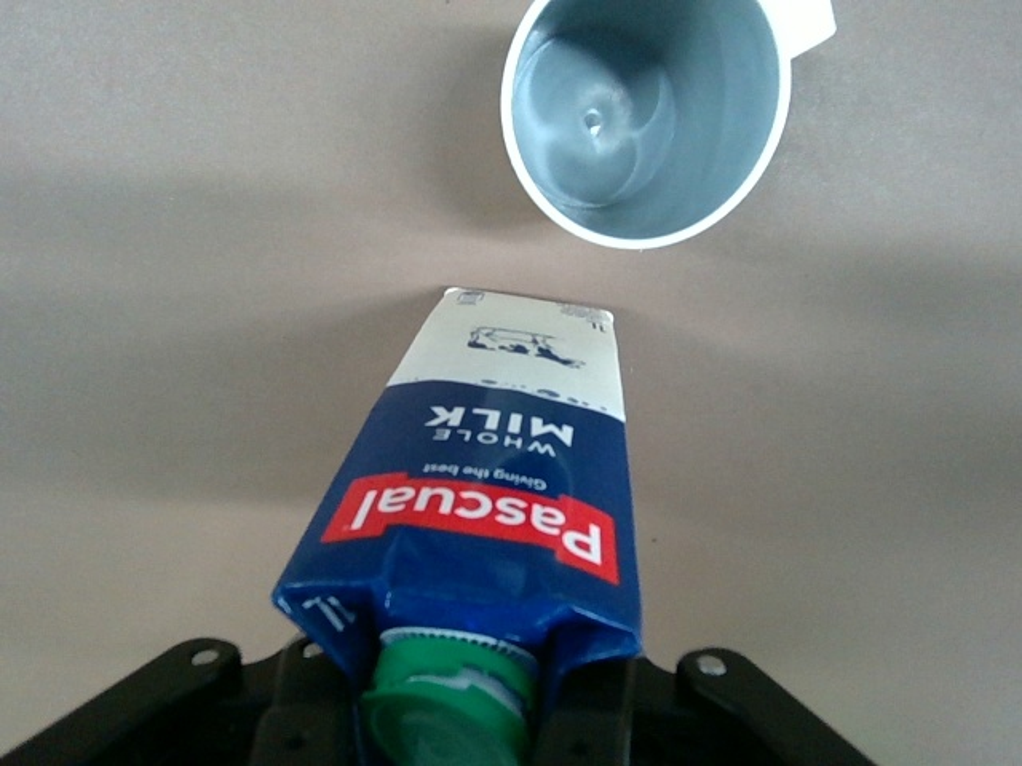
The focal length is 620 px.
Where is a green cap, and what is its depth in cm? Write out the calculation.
Position in the image: (449, 701)
Opposite edges: (363, 697), (534, 697)
Size in pixels = 534 - 363 = 171 px
True size: about 2.8 cm
Depth = focal length * true size / size in pixels = 620 * 2.8 / 171 = 10.2 cm
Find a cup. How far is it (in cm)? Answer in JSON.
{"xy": [644, 107], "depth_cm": 25.9}
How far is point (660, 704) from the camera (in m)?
0.11
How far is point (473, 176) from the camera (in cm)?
26.4
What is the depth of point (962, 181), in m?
0.28
